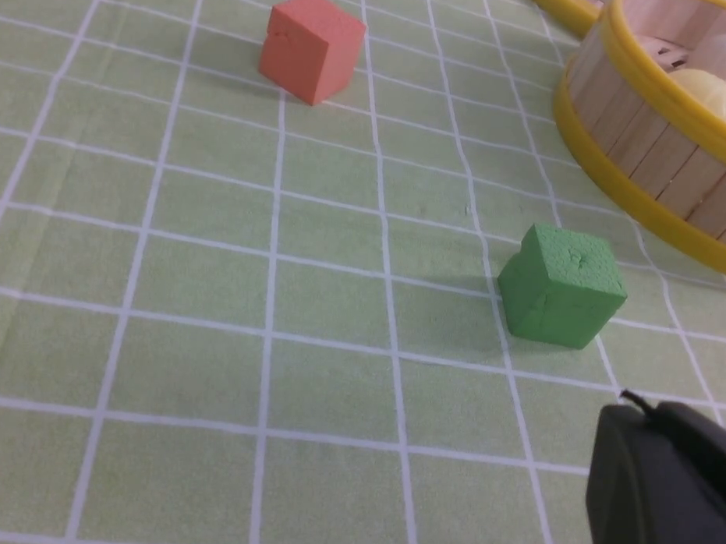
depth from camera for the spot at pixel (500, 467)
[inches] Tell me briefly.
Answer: The distance between the lens and the spot at pixel (500, 467) is 9.3 inches.
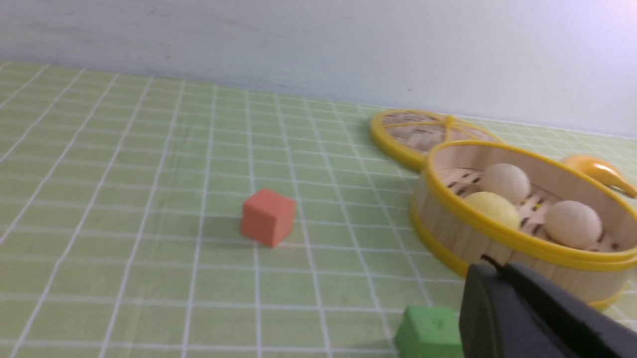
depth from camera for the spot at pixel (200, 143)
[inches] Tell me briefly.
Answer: The distance between the lens and the spot at pixel (200, 143) is 21.1 inches.
